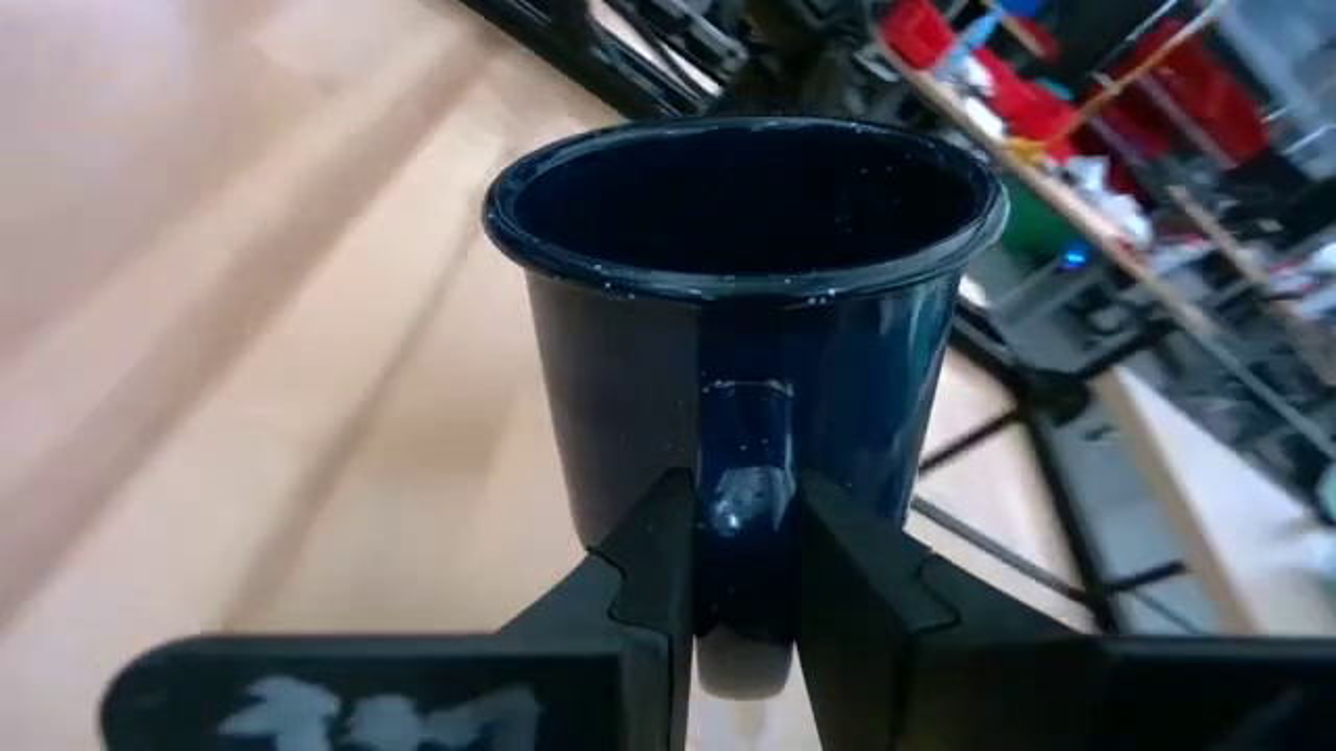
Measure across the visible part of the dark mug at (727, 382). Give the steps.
Real size ≈ 7.4 cm
Opposite edges: (534, 316), (919, 448)
Size in pixels = √((919 − 534)² + (448 − 316)²) = 407 px
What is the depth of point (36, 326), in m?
0.20
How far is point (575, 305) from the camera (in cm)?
11.0
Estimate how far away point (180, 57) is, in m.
0.29
